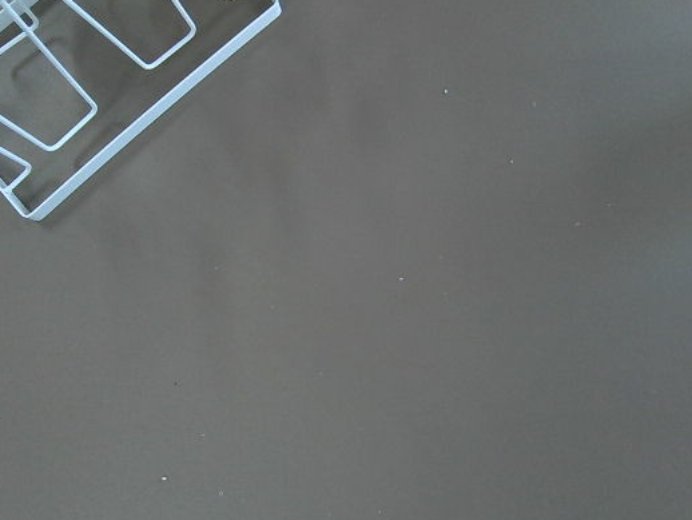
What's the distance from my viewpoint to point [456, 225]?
About 41.5 centimeters.
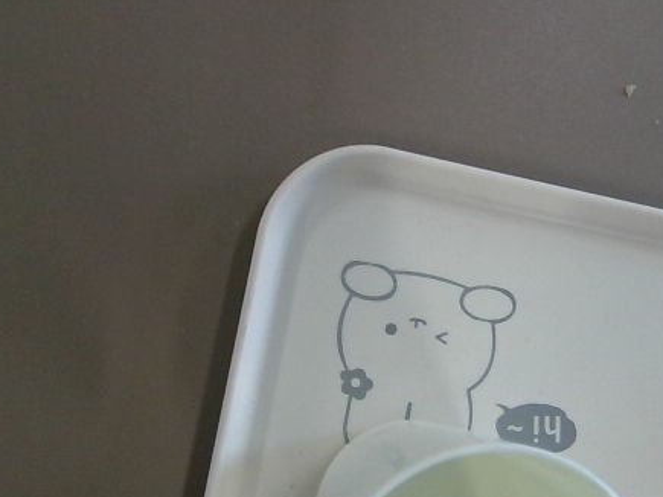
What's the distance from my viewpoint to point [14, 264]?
About 22.0 centimeters.
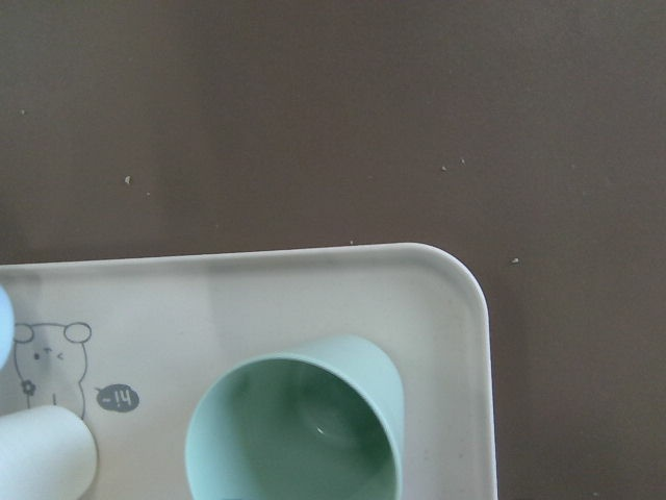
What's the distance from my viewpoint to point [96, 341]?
About 27.7 centimeters.
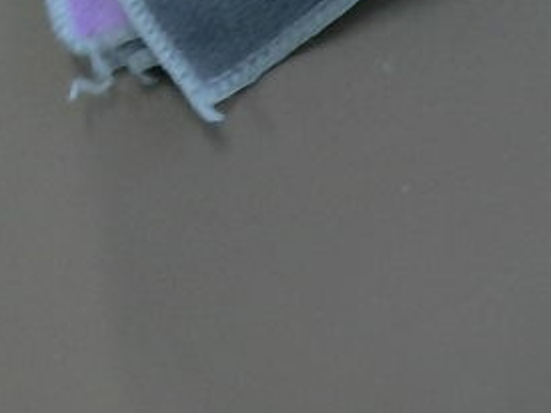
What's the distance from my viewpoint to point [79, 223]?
About 28.2 centimeters.
